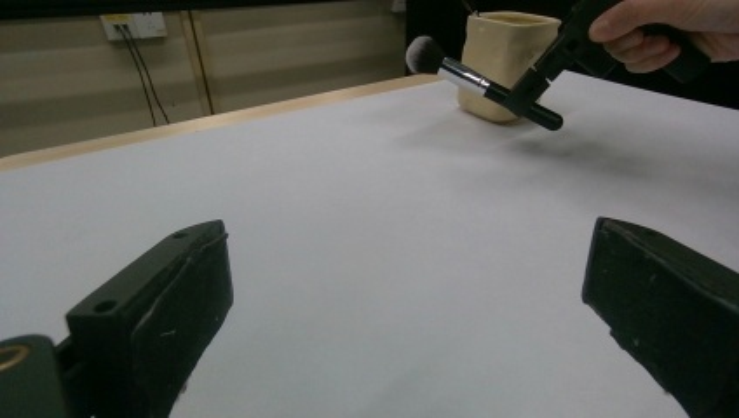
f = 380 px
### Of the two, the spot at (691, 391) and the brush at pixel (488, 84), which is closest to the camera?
spot at (691, 391)

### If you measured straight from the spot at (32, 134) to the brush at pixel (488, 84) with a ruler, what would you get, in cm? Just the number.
141.7

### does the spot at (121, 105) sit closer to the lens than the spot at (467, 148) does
no

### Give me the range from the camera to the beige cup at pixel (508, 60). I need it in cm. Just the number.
40.4

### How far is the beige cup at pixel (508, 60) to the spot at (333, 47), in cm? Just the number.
142.6

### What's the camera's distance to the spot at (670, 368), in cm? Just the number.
6.8

